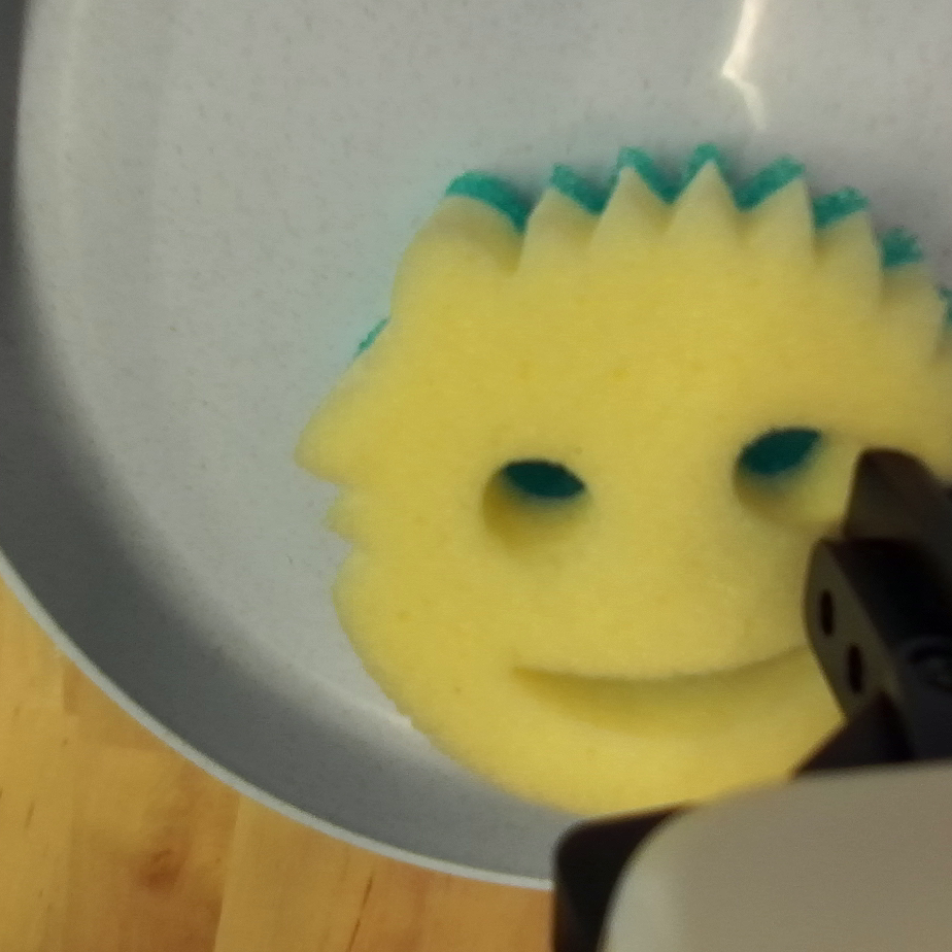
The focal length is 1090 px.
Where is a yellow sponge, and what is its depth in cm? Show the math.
Position in the image: (655, 372)
Edges: (459, 760), (804, 181)
Size in the image = √((804 − 459)² + (760 − 181)²) = 674 px
Physical size ≈ 9.9 cm
Distance from the camera = focal length × physical size ÷ size in the image = 1090 × 9.9 ÷ 674 = 16.0 cm
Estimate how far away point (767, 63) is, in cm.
16.5
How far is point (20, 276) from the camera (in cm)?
17.4
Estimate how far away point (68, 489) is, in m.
0.189
